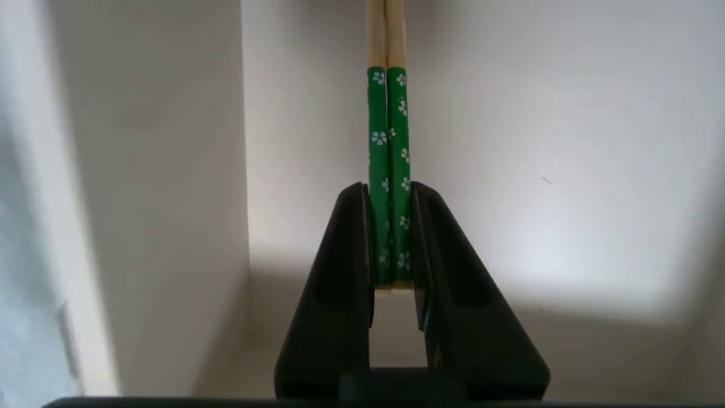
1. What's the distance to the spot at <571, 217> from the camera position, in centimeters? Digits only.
24.5
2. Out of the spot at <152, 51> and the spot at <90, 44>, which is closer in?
spot at <90, 44>
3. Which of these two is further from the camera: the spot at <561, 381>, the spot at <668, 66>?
spot at <561, 381>
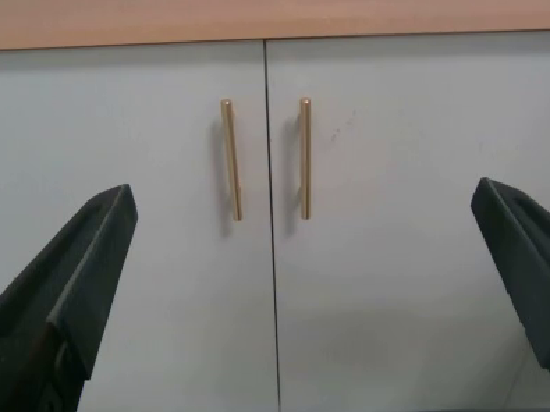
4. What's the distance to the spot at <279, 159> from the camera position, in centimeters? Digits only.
51.1
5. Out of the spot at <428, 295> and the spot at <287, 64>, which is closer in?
spot at <287, 64>
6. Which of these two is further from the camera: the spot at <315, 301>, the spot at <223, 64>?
spot at <315, 301>
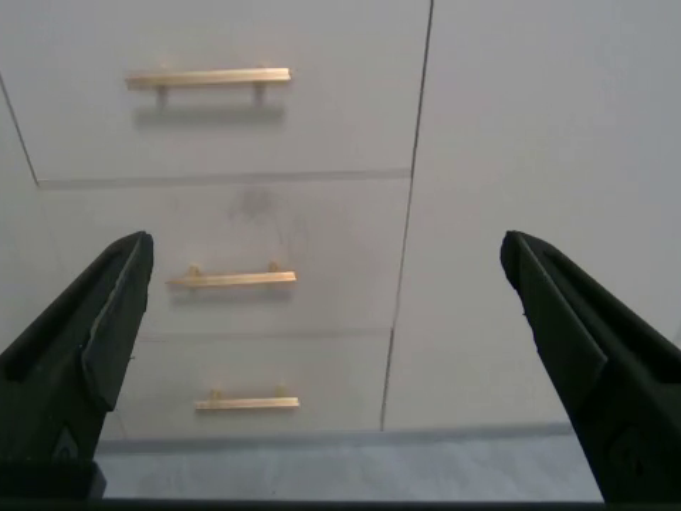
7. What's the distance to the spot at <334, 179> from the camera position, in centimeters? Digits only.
50.3
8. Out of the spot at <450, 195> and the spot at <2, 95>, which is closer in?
spot at <2, 95>
